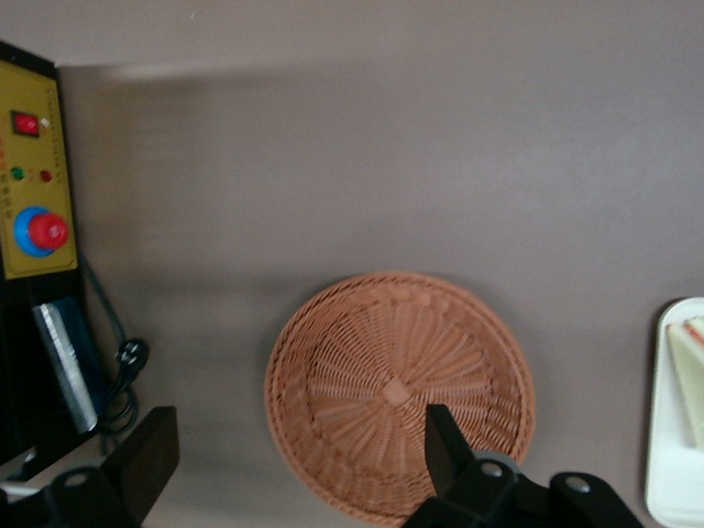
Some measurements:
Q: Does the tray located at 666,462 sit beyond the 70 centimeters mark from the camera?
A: No.
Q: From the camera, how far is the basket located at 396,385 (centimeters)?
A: It's about 51 centimeters away.
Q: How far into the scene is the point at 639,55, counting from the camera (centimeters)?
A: 44 centimeters, roughly.
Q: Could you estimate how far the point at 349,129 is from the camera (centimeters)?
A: Looks like 49 centimeters.
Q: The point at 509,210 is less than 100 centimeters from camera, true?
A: Yes.
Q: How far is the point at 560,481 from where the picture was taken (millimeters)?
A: Around 101 millimeters.
